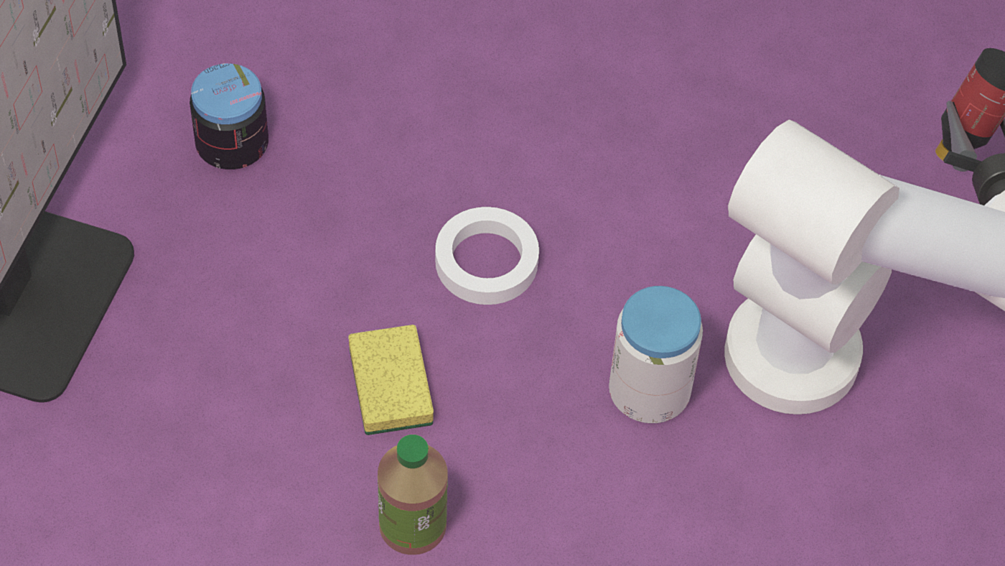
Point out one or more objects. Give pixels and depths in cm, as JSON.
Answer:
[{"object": "sponge", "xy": [390, 380], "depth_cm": 232.4}]

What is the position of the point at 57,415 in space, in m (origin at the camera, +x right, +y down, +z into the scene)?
(-0.458, 0.136, 2.319)

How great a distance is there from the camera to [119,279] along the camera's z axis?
2404mm

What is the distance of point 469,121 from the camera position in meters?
2.55

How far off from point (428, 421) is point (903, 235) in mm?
534

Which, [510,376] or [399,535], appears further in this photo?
[510,376]

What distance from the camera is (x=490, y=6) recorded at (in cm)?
264.4

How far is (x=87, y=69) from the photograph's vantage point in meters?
2.36

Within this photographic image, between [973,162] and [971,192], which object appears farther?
[971,192]

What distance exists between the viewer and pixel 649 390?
2.28m

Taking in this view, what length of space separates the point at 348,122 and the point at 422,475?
0.55m

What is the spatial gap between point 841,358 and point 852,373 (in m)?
0.02

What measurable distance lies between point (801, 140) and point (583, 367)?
16.50 inches

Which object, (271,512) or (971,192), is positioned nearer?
(271,512)

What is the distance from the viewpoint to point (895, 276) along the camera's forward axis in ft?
8.03

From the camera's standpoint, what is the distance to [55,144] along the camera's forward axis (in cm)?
233.1

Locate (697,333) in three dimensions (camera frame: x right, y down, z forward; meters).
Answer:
(0.193, 0.050, 2.234)

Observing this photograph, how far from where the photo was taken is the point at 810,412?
7.689 feet
